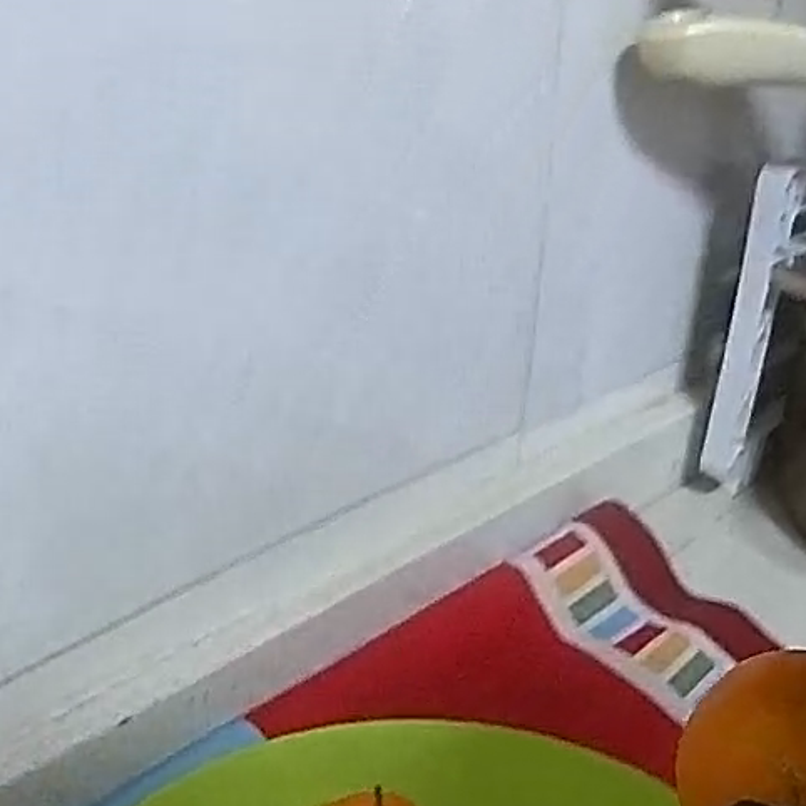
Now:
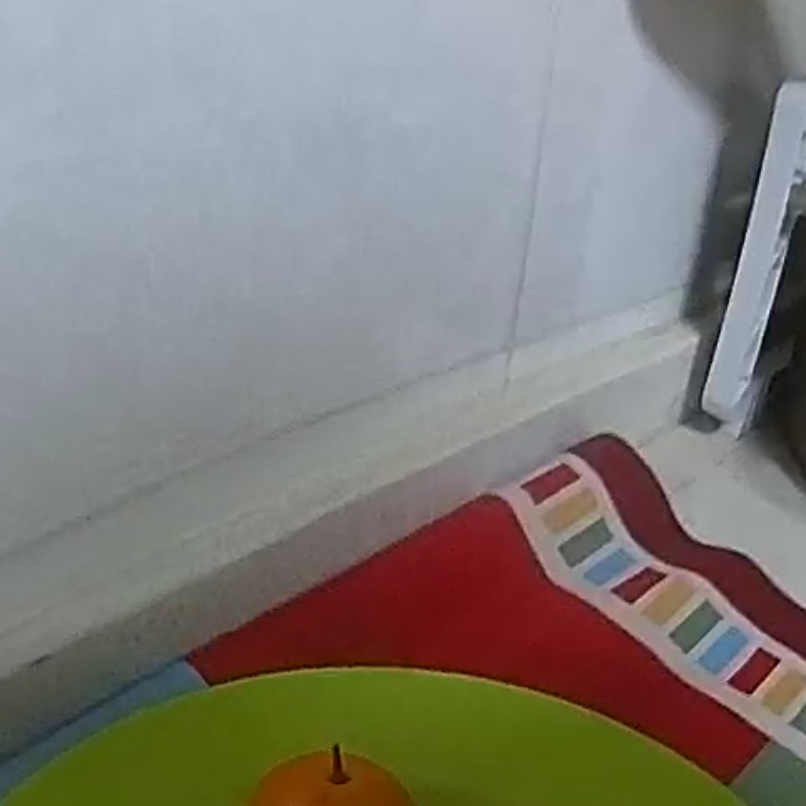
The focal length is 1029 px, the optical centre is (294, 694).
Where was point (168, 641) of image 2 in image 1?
[230, 702]
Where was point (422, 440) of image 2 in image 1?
[444, 518]
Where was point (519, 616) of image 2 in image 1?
[534, 670]
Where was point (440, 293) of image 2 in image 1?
[457, 387]
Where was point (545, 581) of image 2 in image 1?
[556, 638]
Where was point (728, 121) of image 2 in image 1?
[714, 201]
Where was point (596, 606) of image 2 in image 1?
[601, 659]
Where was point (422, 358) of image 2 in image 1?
[442, 445]
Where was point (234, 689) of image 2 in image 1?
[288, 742]
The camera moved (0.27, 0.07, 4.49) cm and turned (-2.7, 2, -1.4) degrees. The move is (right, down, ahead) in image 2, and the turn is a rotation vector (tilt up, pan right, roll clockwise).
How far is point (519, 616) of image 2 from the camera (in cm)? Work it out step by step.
Match in image 1: (534, 670)
Lens distortion: small
Without the rotation = (534, 670) rotated by (2.7, -2, 1.4) degrees = (498, 627)
Parallax in x = 498 - 519 = -21 px
Pixels from centre = 498 - 294 = 204 px
Depth = (focal length * move right - pixels from centre * move ahead) / parallax = (1029 * 0.27 - 204 * 4.49) / (-21) = (277.83 - 915.96) / (-21) = -638.13 / (-21) = 30.4 cm
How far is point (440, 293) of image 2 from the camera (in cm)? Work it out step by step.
Match in image 1: (457, 387)
Lens distortion: too large to triangulate
Depth: about 29.1 cm
